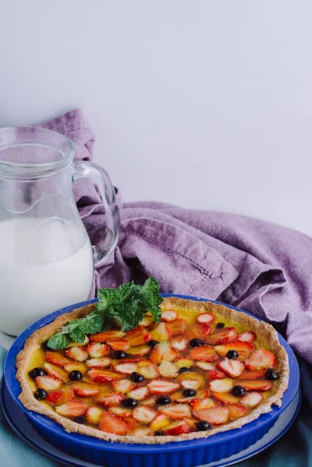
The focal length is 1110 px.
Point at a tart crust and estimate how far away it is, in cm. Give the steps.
Position in the image: (166, 304)
Opposite edges: (19, 381), (288, 360)
Span in pixels = sqrt((288 - 19)^2 + (381 - 360)^2) = 270 px
Actual span: about 26.4 cm
Distance = focal length * actual span / span in pixels = 1110 * 26.4 / 270 = 108.5 cm
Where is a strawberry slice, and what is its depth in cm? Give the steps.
Position in the image: (238, 347)
Opposite edges: (214, 348), (253, 349)
Span in pixels = sqrt((253 - 214)^2 + (349 - 348)^2) = 39 px
Actual span: about 3.9 cm
Distance = focal length * actual span / span in pixels = 1110 * 3.9 / 39 = 111.0 cm
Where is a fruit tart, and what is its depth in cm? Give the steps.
Position in the image: (152, 368)
Opposite edges: (16, 373), (288, 368)
Span in pixels = sqrt((288 - 16)^2 + (373 - 368)^2) = 272 px
Actual span: about 25.9 cm
Distance = focal length * actual span / span in pixels = 1110 * 25.9 / 272 = 105.7 cm
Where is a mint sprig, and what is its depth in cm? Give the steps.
Position in the image: (112, 311)
Opposite edges: (47, 344), (158, 290)
Span in pixels = sqrt((158 - 47)^2 + (344 - 290)^2) = 123 px
Actual span: about 12.4 cm
Distance = focal length * actual span / span in pixels = 1110 * 12.4 / 123 = 111.9 cm
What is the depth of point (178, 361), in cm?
108.2
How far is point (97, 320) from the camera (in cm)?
111.3
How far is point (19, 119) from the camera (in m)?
1.36
